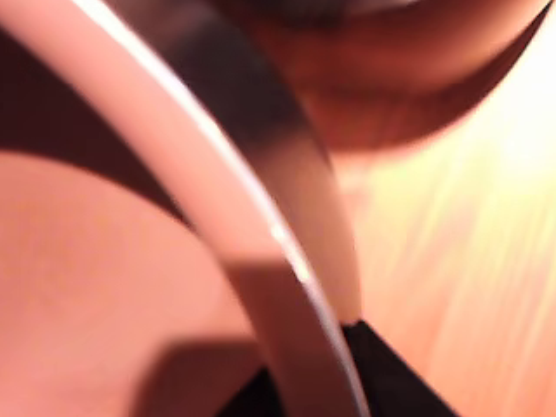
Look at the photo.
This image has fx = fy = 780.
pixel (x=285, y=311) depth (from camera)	8.7 centimeters
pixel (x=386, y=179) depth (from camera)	33.2 centimeters
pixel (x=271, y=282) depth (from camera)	8.6 centimeters
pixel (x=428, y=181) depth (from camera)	33.0 centimeters
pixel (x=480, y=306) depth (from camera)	32.6 centimeters
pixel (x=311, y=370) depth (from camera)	8.9 centimeters
